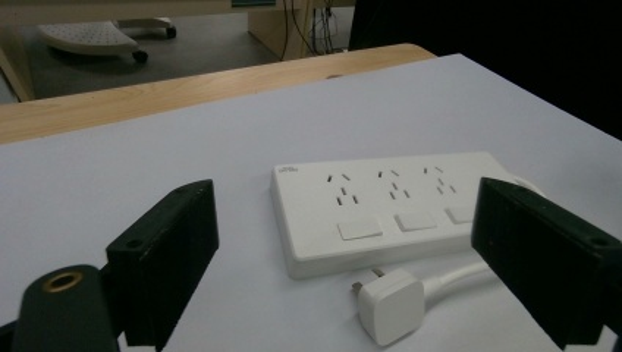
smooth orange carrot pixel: not in the image
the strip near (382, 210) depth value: 23.2 cm
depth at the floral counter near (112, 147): not in frame
